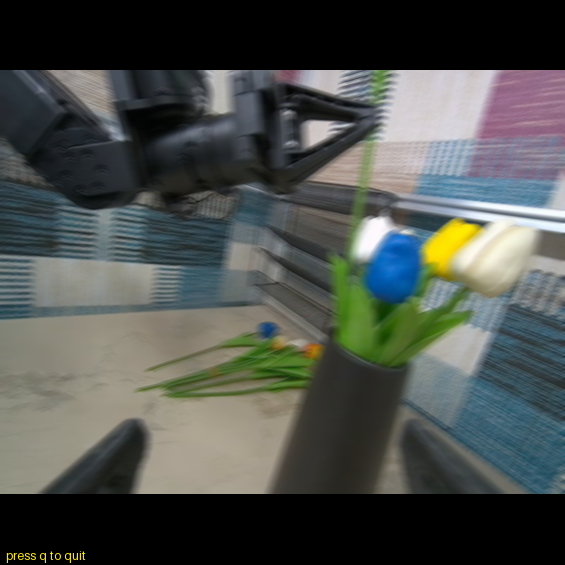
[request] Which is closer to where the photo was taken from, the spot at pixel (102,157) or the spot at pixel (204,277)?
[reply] spot at pixel (102,157)
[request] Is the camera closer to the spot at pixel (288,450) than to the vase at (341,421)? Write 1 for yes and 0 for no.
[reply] 0
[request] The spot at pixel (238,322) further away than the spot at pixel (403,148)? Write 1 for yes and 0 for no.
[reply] 1
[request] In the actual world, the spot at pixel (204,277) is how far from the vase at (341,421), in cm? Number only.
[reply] 69.0
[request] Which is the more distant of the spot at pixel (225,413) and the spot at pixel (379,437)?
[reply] spot at pixel (225,413)
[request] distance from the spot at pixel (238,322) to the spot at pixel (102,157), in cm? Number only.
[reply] 57.0
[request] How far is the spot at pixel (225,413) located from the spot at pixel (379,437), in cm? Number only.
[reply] 27.4
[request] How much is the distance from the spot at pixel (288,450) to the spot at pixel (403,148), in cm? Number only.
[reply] 62.1
